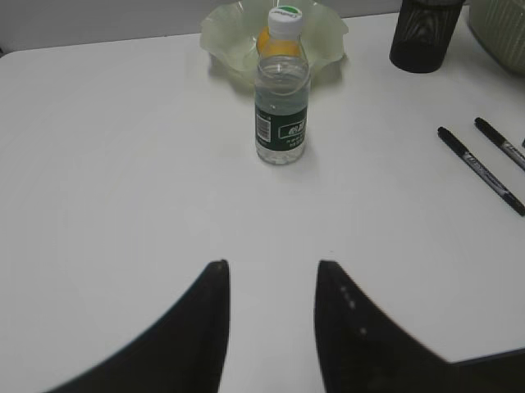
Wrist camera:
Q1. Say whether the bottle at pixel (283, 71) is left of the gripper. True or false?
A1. False.

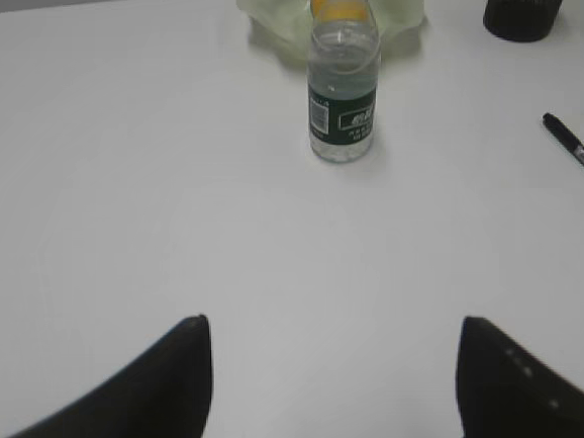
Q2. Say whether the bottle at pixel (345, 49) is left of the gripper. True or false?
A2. False.

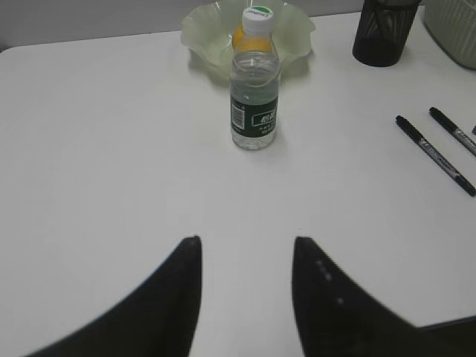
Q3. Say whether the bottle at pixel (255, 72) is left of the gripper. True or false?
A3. False.

